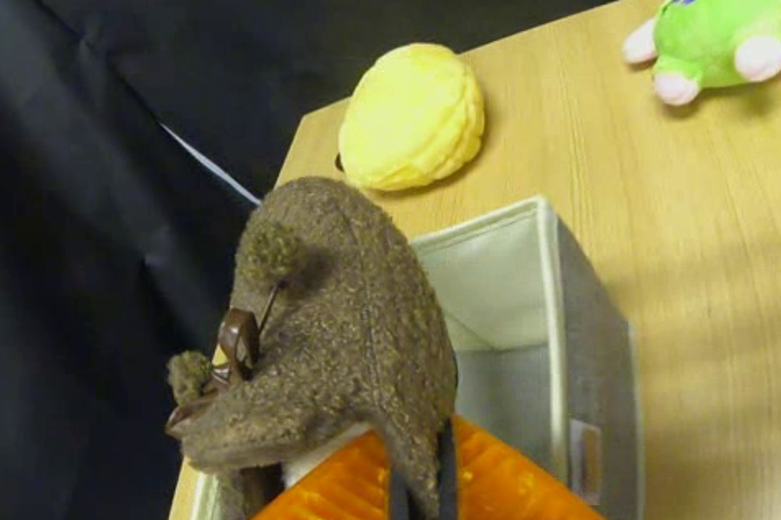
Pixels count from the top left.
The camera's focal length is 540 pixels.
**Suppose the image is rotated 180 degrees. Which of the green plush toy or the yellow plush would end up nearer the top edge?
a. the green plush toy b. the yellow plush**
b

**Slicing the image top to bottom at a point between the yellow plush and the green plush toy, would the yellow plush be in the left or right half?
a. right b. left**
b

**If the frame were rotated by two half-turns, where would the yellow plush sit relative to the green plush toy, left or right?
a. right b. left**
b

